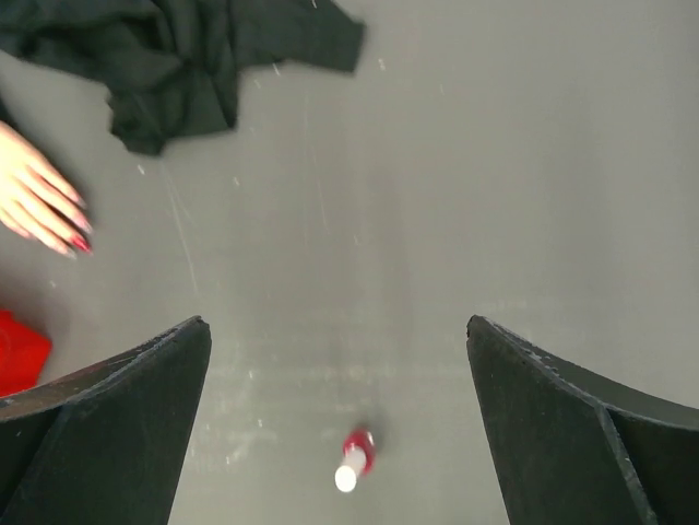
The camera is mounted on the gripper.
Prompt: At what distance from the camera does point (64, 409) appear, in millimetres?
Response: 75mm.

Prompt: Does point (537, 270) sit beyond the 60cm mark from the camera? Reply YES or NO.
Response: NO.

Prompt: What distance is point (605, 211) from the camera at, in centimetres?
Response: 37.3cm.

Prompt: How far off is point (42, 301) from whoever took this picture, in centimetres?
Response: 47.0cm.

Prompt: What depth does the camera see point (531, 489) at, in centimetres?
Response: 9.9cm.

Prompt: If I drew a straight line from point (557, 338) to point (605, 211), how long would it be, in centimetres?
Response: 11.9cm.

